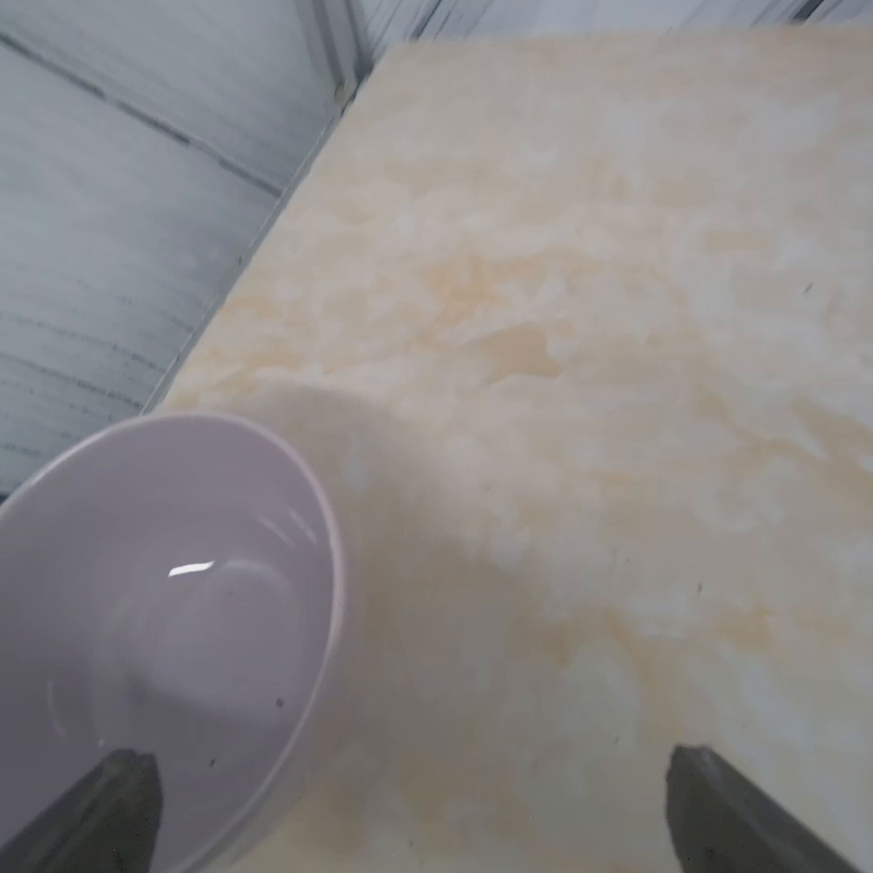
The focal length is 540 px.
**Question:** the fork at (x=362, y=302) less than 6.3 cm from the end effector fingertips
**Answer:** not in this picture

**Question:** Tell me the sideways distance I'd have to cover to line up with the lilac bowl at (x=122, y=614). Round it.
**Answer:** left 9 cm

